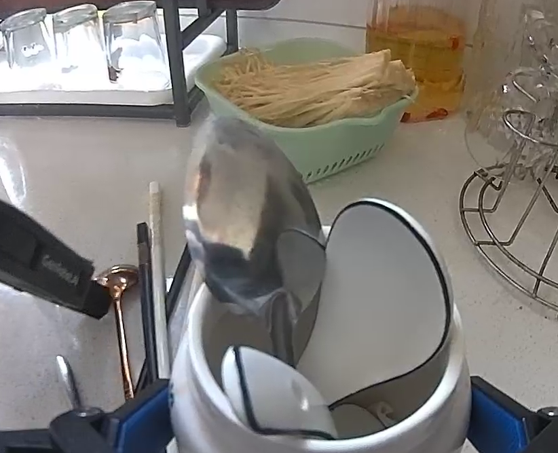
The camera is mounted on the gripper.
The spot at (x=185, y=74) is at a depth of forty-four centimetres.
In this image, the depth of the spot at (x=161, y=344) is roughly twenty-five centimetres.
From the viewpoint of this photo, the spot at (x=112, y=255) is thirty-one centimetres away.
